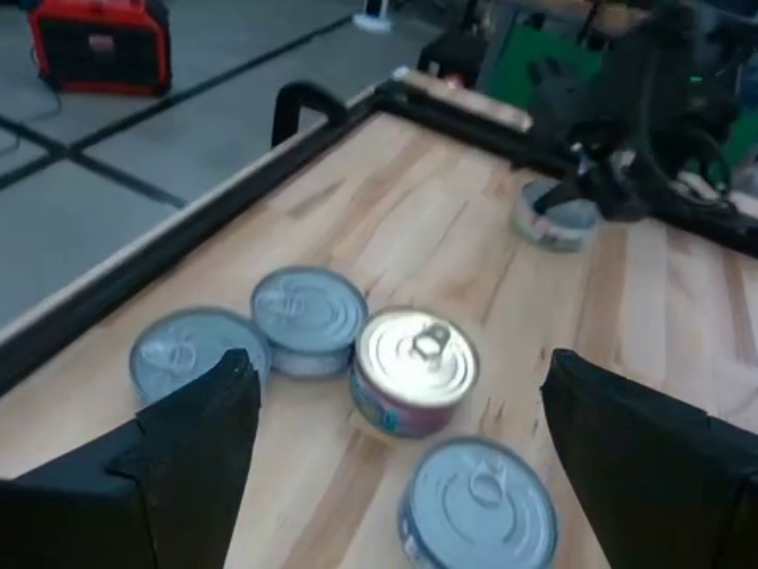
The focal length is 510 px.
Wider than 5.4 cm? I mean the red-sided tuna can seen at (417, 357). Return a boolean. True
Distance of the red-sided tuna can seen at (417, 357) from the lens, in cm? 35.1 cm.
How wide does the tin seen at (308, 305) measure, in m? Roughly 0.082 m.
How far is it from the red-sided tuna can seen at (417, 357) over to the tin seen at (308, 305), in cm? About 9.0 cm.
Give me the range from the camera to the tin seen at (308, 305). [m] Somewhere near 0.382 m.
